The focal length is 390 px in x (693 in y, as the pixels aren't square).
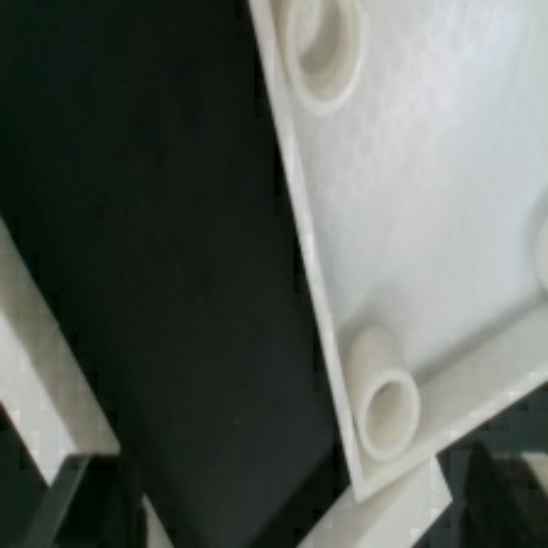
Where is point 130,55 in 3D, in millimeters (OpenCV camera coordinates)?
(-77, -63, 204)

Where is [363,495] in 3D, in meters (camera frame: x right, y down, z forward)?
(0.051, 0.075, 0.229)

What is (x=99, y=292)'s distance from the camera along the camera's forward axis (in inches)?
8.69

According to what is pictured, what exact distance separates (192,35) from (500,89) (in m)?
0.170

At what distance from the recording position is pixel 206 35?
20.4cm

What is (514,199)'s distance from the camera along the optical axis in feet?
0.739

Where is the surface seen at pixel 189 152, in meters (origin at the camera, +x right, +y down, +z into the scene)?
(-0.049, -0.036, 0.212)

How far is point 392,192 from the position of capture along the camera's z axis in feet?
0.723

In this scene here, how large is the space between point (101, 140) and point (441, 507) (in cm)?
23.8

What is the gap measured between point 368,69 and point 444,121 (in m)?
0.046

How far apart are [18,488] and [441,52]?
283 mm

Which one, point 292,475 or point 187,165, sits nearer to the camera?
point 187,165

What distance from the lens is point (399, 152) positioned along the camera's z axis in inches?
8.56

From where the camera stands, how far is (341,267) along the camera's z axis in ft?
0.738

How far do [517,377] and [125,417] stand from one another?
23.3cm

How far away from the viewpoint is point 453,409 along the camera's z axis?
0.231 metres

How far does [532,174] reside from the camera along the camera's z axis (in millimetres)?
224

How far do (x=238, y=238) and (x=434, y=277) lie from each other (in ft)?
0.381

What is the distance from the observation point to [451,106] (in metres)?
0.215
